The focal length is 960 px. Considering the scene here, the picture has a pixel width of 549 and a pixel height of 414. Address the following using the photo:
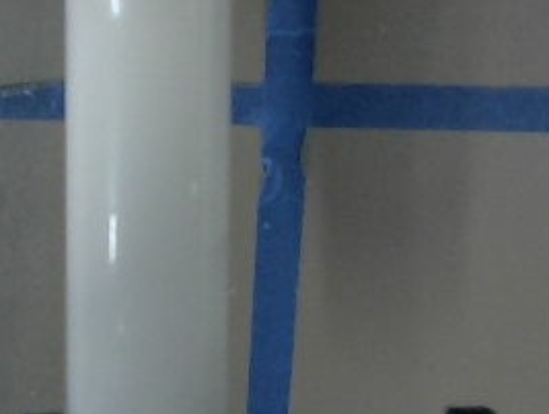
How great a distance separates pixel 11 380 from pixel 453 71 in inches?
4.86

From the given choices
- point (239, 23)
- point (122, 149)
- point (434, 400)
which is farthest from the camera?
point (434, 400)

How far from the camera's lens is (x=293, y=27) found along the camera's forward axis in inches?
7.28

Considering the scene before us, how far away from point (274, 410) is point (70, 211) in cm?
11.7

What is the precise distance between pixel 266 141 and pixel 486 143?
4.5 centimetres

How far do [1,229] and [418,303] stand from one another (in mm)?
93

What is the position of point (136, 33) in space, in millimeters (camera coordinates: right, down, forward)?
(-18, -22, 121)

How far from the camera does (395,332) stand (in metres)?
0.222

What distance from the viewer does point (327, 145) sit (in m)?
0.198

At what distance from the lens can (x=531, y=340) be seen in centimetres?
22.5

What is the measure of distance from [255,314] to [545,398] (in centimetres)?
7.1

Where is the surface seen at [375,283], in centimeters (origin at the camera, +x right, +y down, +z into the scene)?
(2.2, 1.6, 21.5)

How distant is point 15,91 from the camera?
0.189m

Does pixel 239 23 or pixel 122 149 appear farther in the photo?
pixel 239 23

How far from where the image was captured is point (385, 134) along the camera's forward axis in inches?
7.78

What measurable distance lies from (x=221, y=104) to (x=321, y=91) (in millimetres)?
65

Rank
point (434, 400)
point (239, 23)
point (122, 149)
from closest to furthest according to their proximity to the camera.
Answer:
point (122, 149) < point (239, 23) < point (434, 400)

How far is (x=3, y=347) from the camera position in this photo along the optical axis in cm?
22.1

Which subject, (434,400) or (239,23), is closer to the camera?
(239,23)

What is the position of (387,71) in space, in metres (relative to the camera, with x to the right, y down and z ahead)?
(0.022, -0.027, 0.191)

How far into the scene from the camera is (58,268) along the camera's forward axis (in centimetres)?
21.1

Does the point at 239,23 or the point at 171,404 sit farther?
the point at 239,23

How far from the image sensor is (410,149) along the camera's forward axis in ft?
0.655
